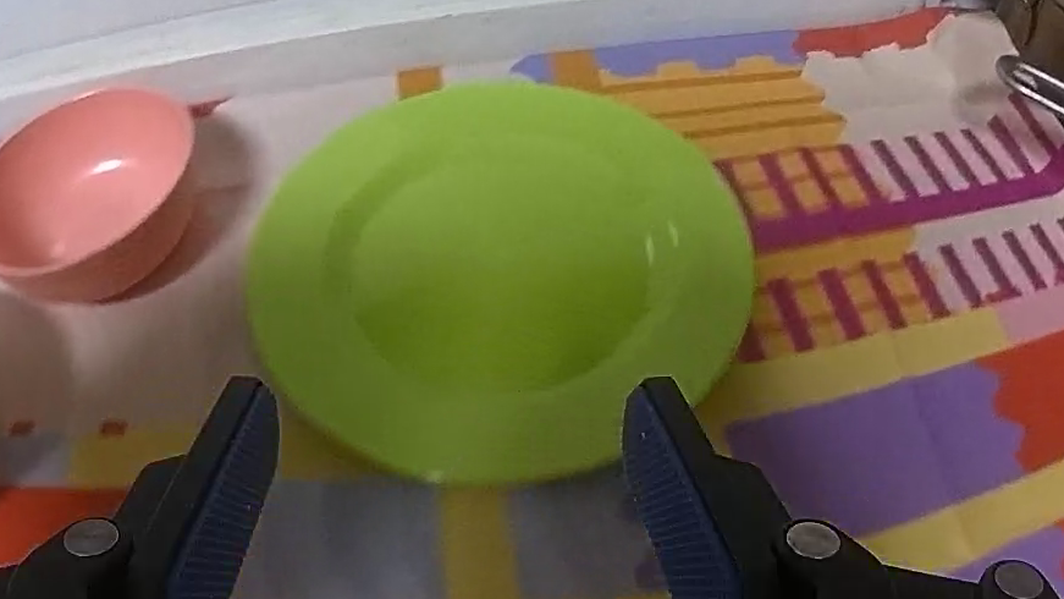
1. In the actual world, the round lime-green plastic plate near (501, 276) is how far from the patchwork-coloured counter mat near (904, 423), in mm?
Approximately 179 millimeters.
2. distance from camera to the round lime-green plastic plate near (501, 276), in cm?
Looks like 31.4 centimeters.
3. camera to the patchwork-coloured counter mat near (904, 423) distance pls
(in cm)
Somewhere near 24.5 centimeters.
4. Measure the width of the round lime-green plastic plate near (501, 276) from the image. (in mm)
About 208 millimeters across.
